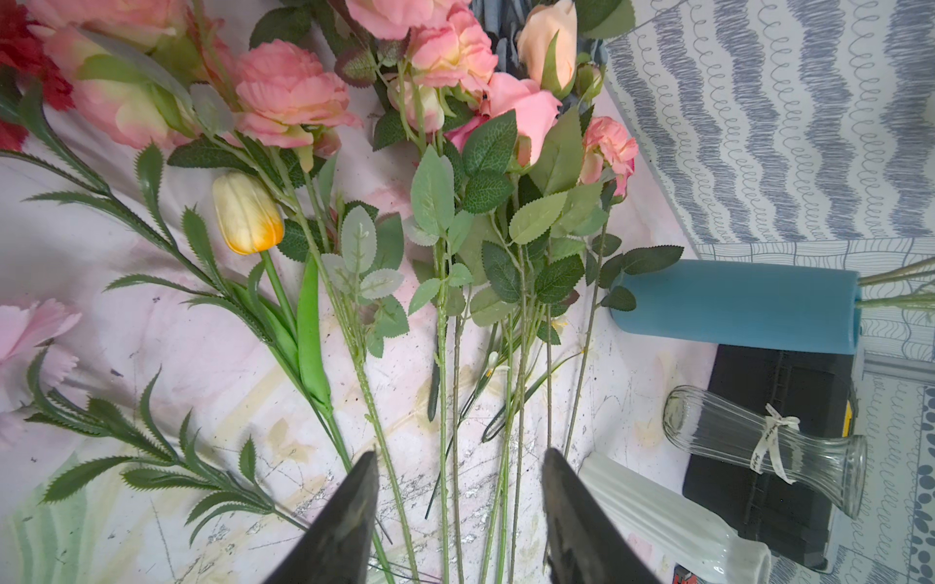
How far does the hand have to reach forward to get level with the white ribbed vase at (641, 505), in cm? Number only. 15.9
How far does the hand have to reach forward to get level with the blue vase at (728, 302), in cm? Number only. 23.1
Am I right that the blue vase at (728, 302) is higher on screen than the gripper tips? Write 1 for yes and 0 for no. 1
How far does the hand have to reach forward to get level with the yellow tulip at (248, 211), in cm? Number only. 11.9
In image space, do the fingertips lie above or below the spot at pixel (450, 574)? above
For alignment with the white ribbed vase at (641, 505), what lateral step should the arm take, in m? right by 0.202
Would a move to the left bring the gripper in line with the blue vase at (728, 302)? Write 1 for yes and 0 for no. 0
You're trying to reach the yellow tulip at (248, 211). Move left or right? left
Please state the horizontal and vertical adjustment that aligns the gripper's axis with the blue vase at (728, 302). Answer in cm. right by 27.8 / down by 8.1
